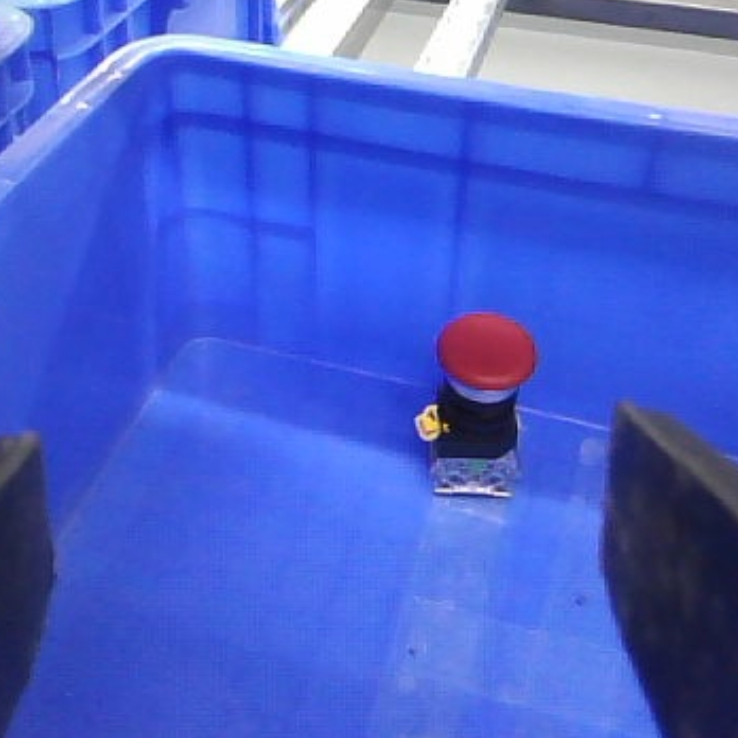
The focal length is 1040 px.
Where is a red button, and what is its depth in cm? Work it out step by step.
Location: (488, 353)
Edges: (437, 350), (537, 350)
Apparent size = 537 - 437 = 100 px
Actual size ~ 3.7 cm
Depth = focal length * actual size / apparent size = 1040 * 3.7 / 100 = 38.5 cm
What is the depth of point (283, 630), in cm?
38.0
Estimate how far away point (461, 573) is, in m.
0.400
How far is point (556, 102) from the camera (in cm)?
38.1
